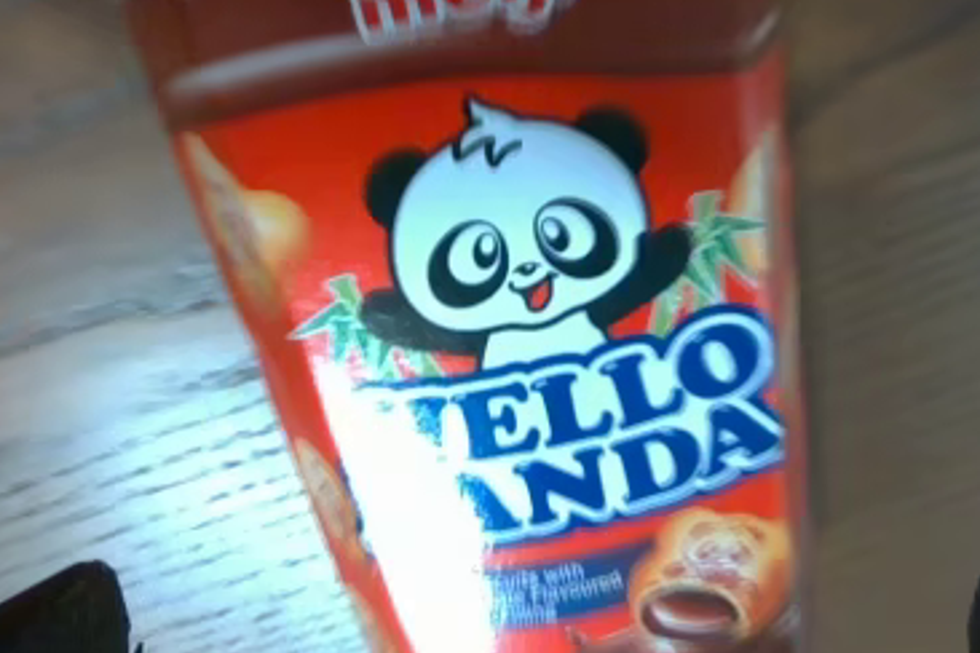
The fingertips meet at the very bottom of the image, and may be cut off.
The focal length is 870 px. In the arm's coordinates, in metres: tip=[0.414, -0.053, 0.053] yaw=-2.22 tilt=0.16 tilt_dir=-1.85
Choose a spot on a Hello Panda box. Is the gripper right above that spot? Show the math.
Hello Panda box: at (544, 370)
Spot straight below the gripper: (509, 507)
Error right in the image ≈ 0.005 m
Error up in the image ≈ 0.020 m
Image right, in the arm's axes = (cos(yaw), sin(yaw)) = (cos(-2.22), sin(-2.22)) = (-0.605, -0.797)
Image up, in the arm's axes = (-sin(yaw), cos(yaw)) = (0.797, -0.605)
Move = error right × image right + error up × image up = 0.005 × (-0.605, -0.797) + 0.020 × (0.797, -0.605) = (0.013, -0.016) m
New position = tip + move = (0.414, -0.053) + (0.013, -0.016) = (0.427, -0.069) m
Distance to move = √(0.013² + (-0.016)²) = 0.021 m
Lined up (within 0.02 m)? 0.021 ≥ 0.02, so no
